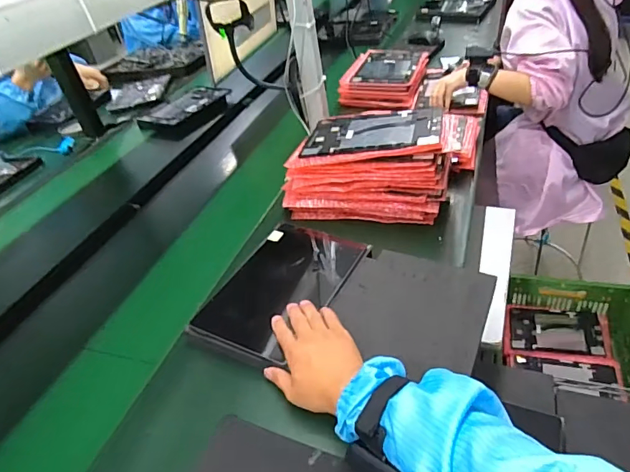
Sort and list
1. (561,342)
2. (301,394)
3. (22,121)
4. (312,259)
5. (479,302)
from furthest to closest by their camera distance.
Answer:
(22,121) → (561,342) → (312,259) → (479,302) → (301,394)

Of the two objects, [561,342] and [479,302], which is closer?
[479,302]

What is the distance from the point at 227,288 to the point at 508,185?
950mm

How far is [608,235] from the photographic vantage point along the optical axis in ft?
5.85

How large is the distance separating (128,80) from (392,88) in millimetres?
1003

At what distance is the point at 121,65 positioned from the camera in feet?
5.66

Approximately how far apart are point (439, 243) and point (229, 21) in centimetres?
57.4

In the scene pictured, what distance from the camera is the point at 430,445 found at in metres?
0.38

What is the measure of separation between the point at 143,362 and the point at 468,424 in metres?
0.49

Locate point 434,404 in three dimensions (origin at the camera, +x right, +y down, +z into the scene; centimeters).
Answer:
(10.8, 15.1, 40.2)

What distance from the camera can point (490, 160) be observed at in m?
1.33

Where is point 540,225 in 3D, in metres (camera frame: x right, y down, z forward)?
(0.641, -0.029, 1.249)

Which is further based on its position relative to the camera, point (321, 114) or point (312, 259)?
point (321, 114)

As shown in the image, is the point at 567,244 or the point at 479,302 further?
the point at 567,244

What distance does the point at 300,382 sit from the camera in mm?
532

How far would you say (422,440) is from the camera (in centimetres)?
38.7

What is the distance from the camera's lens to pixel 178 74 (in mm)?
1692

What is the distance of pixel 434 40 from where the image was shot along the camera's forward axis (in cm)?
145.1

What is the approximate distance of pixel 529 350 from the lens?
122.3 centimetres

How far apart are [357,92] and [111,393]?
0.89m

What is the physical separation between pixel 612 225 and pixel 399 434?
5.740 feet

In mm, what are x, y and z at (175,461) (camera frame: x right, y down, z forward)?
(-162, 264, 544)

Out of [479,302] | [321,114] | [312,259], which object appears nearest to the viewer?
[479,302]
